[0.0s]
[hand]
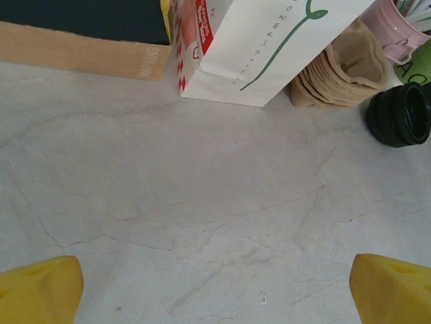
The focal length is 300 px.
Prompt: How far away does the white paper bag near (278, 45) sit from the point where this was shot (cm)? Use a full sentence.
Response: The range from the camera to the white paper bag near (278, 45) is 26.8 centimeters.

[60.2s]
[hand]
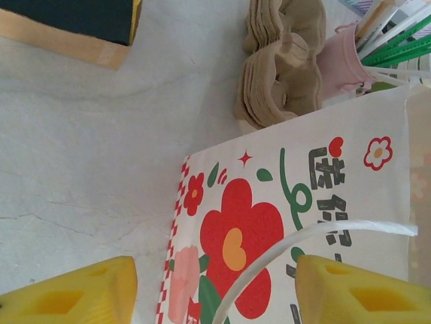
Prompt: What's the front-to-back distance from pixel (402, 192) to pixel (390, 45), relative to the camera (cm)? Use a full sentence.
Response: Behind pixel (402, 192), at a greater camera distance, sits pixel (390, 45), by 30.6 centimeters.

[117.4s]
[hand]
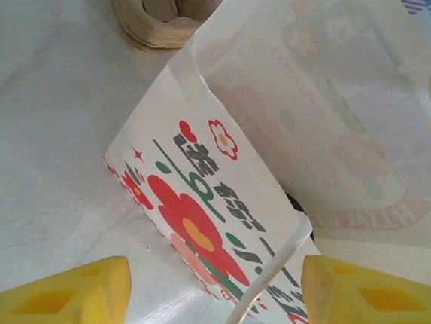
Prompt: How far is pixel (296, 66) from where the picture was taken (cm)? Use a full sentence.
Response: From the lens, pixel (296, 66) is about 20.9 centimeters away.

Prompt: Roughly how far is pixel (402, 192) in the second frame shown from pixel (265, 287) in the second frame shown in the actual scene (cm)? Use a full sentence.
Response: The real-world distance between pixel (402, 192) in the second frame shown and pixel (265, 287) in the second frame shown is approximately 10.9 centimeters.

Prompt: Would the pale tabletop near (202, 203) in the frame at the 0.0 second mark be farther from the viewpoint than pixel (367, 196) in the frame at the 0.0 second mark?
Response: no

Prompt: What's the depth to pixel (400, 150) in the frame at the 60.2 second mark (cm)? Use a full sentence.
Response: Pixel (400, 150) in the frame at the 60.2 second mark sits 13.7 centimeters from the camera.

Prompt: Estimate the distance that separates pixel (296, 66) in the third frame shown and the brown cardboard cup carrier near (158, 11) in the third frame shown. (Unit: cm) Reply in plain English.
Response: Straight-line distance, pixel (296, 66) in the third frame shown to the brown cardboard cup carrier near (158, 11) in the third frame shown: 20.3 centimeters.

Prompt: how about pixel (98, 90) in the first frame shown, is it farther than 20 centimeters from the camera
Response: yes

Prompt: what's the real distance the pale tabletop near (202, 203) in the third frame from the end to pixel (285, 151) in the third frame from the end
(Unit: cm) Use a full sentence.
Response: distance from the pale tabletop near (202, 203) in the third frame from the end to pixel (285, 151) in the third frame from the end is roughly 13.4 centimeters

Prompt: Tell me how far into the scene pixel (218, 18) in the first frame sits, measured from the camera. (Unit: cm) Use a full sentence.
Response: The z-distance from the camera to pixel (218, 18) in the first frame is 24.4 centimeters.

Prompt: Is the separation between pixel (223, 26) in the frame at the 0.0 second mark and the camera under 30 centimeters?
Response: yes

